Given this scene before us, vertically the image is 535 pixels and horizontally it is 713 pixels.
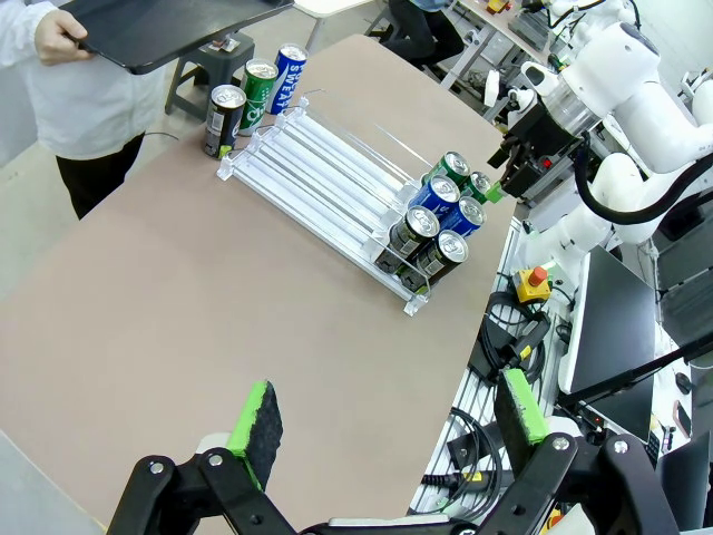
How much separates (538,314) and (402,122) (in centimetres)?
56.4

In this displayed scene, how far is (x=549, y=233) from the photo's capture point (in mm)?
972

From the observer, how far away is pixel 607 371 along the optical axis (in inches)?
35.29

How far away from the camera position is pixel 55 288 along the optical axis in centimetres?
41.3

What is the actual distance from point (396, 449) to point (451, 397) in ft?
0.424

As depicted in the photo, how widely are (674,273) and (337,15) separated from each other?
3803 millimetres

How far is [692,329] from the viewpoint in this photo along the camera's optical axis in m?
2.813

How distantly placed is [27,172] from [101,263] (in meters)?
1.393

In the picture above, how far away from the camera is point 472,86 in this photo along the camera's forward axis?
10.028 feet

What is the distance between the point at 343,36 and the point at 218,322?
283.3 centimetres

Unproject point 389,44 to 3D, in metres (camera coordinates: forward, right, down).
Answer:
(2.341, 0.219, -1.487)

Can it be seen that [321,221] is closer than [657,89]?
No

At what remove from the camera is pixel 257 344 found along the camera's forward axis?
504 mm

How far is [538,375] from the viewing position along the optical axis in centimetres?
86.5

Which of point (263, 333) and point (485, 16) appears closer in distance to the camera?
point (263, 333)

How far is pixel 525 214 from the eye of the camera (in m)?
2.488

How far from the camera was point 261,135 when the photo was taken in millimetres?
667

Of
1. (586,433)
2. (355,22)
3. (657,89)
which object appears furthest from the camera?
(355,22)

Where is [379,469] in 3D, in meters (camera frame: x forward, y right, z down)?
(0.491, 0.031, 0.262)

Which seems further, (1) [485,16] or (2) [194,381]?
(1) [485,16]

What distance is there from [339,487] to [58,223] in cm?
145.4

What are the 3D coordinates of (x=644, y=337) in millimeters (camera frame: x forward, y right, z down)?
(1012, 893, 201)

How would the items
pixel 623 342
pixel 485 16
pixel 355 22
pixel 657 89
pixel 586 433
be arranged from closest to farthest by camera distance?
1. pixel 657 89
2. pixel 586 433
3. pixel 623 342
4. pixel 485 16
5. pixel 355 22
